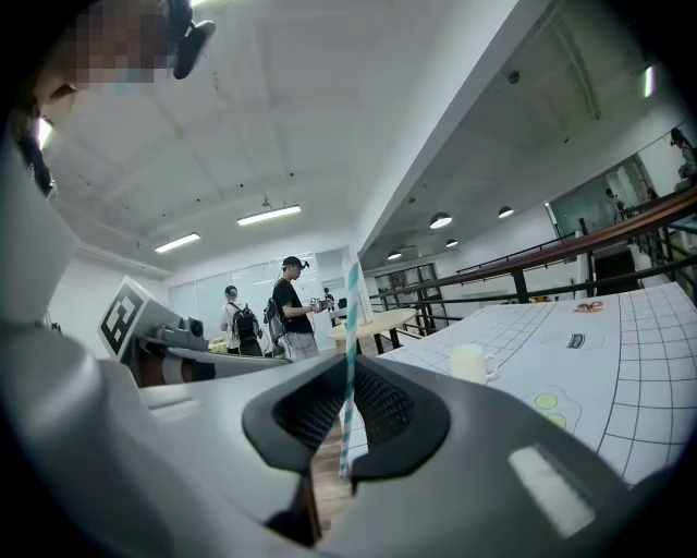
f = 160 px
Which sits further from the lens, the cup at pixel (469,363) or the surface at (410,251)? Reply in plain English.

That's the surface at (410,251).

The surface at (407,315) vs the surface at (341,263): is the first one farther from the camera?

no

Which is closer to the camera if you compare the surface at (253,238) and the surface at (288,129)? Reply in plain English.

The surface at (288,129) is closer.

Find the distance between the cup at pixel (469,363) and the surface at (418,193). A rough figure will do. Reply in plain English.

I get 4.8 meters.

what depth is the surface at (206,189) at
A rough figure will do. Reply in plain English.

Roughly 2.4 meters.

